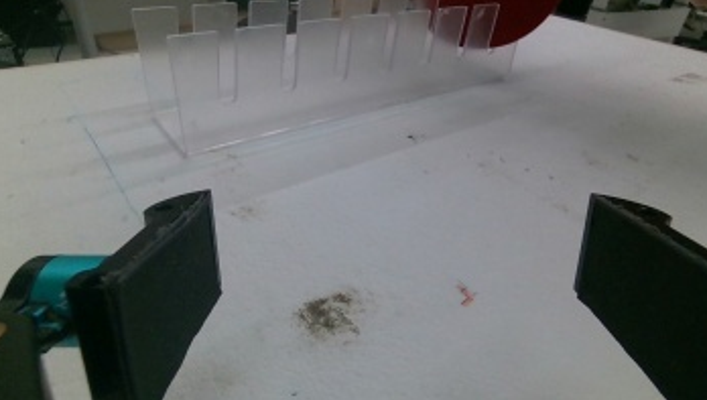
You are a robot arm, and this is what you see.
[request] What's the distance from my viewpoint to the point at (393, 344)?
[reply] approximately 15.8 cm
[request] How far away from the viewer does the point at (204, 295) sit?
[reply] approximately 9.1 cm
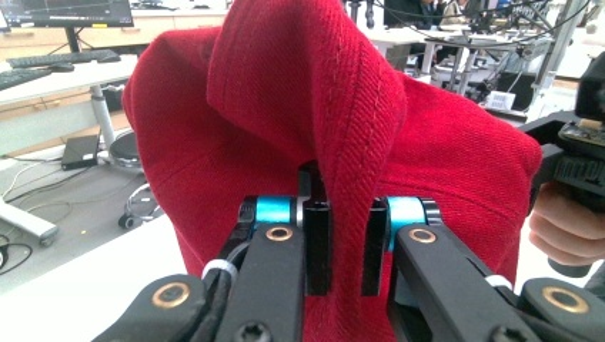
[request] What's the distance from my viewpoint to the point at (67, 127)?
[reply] approximately 159.6 cm
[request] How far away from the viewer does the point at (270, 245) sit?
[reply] approximately 6.8 cm
